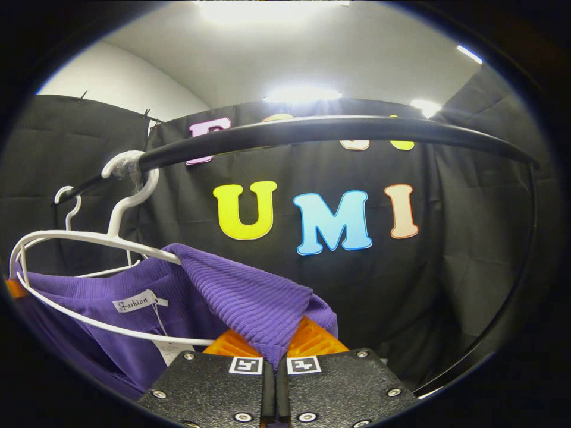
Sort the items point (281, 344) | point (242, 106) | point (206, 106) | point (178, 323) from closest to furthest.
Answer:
point (281, 344), point (178, 323), point (242, 106), point (206, 106)

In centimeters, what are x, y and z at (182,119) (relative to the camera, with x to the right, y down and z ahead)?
(-72.1, -78.0, 105.0)

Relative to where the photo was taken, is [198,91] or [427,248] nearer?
[427,248]

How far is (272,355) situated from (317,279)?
86.9 cm

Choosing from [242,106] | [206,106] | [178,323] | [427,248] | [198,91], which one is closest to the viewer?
[178,323]

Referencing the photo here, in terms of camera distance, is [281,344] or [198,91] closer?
[281,344]

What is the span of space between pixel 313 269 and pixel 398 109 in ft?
4.165

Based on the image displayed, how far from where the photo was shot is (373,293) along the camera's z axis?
2.818 feet

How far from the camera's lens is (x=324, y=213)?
90.2cm

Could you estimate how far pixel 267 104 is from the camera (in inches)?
40.07

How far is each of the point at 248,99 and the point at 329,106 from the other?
2.291m

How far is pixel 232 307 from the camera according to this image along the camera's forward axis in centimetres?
9.8

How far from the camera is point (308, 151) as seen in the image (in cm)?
95.7

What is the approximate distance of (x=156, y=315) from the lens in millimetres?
125

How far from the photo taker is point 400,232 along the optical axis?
0.865 m

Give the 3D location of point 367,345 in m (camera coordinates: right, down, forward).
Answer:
(0.558, 0.968, 0.872)

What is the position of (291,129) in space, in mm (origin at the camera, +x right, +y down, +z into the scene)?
(4, -58, 106)

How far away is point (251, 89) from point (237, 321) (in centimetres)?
315.8

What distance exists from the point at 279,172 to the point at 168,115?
1690 millimetres

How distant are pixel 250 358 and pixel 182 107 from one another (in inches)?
106.20

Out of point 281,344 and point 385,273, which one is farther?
point 385,273

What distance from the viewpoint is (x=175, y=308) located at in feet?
0.445

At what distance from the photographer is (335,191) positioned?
0.923 m
